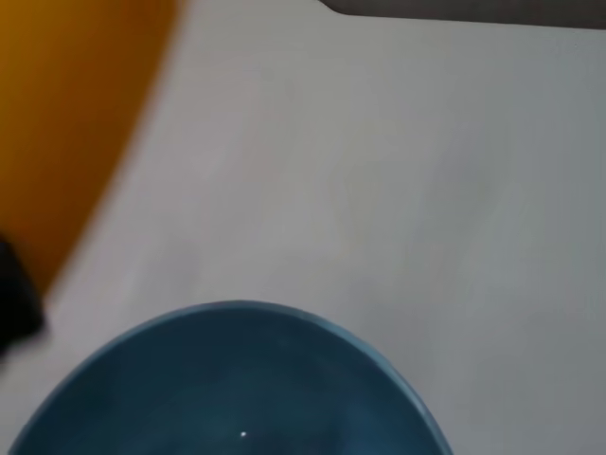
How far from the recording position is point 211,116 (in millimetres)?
478

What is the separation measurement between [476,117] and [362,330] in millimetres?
175

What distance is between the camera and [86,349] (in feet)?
1.217

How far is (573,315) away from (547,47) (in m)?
0.216

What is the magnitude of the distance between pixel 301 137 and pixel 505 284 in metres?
0.191

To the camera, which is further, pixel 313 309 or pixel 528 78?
pixel 528 78

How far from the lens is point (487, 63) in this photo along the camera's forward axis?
427 mm

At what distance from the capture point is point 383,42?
18.71 inches

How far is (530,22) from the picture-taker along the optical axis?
0.470 m

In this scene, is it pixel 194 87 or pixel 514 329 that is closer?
pixel 514 329

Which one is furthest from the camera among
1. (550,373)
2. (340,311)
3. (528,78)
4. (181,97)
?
(181,97)

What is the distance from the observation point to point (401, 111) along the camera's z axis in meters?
0.422

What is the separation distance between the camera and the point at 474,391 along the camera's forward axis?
0.945ft

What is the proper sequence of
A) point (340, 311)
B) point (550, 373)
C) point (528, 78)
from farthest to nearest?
point (528, 78), point (340, 311), point (550, 373)

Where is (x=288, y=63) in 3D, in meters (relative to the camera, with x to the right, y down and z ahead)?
(-0.018, -0.141, 0.494)

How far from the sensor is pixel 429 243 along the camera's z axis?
347 mm

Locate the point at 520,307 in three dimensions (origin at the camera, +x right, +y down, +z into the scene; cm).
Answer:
(11.2, 4.2, 30.8)

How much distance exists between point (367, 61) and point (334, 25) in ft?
0.217

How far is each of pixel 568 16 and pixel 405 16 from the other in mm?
133

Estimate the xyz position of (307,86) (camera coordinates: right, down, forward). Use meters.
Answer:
(-0.002, -0.116, 0.468)

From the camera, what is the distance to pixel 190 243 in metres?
0.401

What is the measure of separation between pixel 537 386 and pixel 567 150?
0.156m

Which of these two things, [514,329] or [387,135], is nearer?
[514,329]
